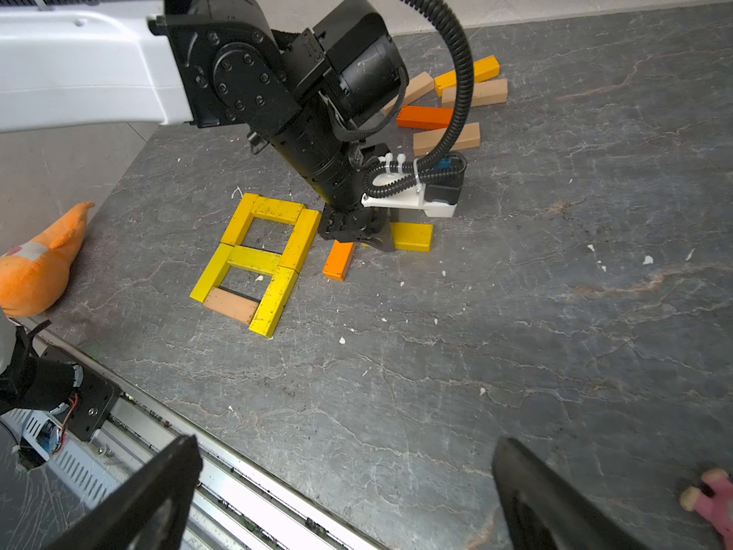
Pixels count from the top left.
the orange block near (338, 259) observed depth:
40.3 centimetres
viewer distance to the yellow block near (412, 237):
38.3 centimetres
left/right shift for the orange block near (338, 259):
Left by 1.9 centimetres
lateral correction for the yellow block near (412, 237):
Right
